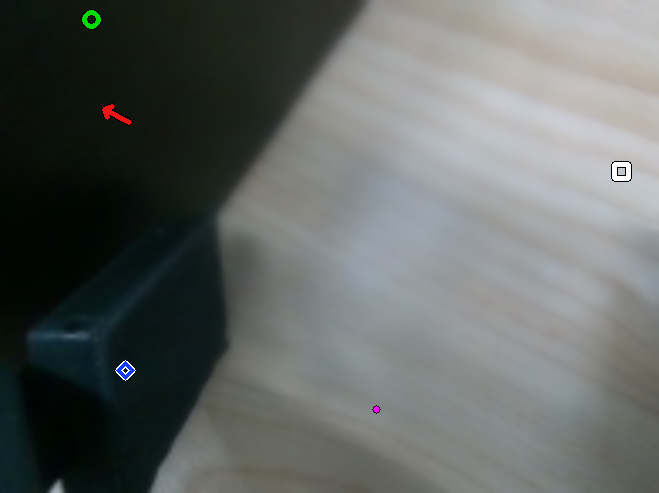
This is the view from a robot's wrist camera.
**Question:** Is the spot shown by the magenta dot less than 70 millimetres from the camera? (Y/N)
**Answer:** N

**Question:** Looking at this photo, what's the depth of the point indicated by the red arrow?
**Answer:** approx. 75 millimetres

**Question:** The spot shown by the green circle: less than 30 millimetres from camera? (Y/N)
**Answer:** N

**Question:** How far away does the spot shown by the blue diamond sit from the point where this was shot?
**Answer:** approx. 63 millimetres

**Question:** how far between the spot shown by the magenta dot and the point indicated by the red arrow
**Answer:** approx. 62 millimetres

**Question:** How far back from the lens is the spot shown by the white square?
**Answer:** approx. 110 millimetres

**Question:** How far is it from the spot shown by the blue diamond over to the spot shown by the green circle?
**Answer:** approx. 40 millimetres

